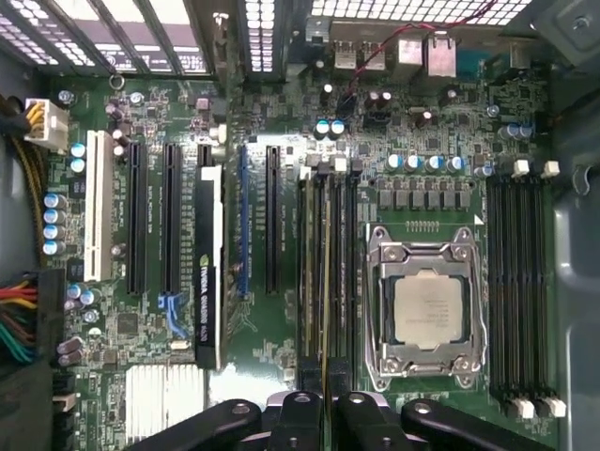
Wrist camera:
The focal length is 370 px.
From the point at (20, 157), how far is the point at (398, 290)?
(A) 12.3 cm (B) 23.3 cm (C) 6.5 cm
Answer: B
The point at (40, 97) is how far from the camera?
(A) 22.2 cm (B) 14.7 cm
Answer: A
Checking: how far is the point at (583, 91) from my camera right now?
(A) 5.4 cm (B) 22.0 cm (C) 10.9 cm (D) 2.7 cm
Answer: B
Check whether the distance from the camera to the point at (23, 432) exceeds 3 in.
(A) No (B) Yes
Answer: B
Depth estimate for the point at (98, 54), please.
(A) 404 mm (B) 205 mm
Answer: B
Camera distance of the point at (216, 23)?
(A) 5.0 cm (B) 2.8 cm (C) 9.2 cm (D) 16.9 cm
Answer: D
